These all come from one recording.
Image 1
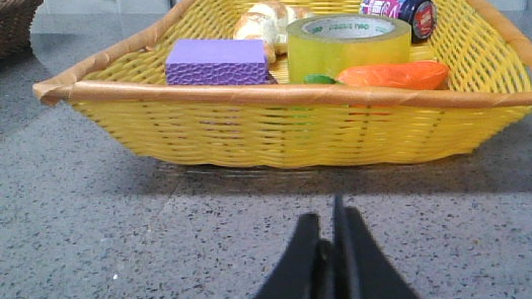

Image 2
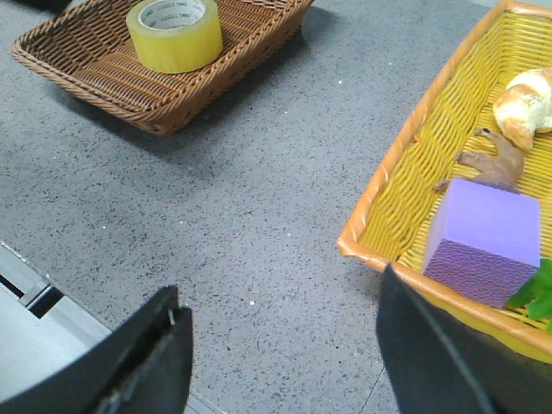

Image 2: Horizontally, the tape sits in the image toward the left.
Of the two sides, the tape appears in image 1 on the right.
